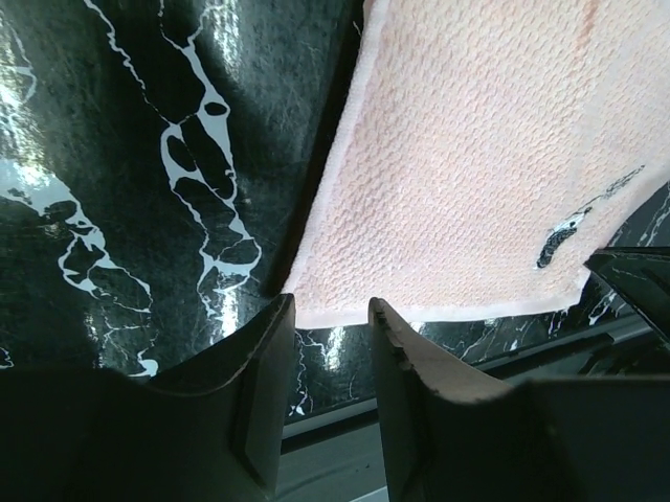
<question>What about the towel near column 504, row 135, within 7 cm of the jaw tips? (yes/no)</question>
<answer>No.</answer>
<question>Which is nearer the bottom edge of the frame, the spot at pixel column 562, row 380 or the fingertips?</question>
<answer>The spot at pixel column 562, row 380.</answer>
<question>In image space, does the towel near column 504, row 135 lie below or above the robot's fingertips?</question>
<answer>Above.</answer>
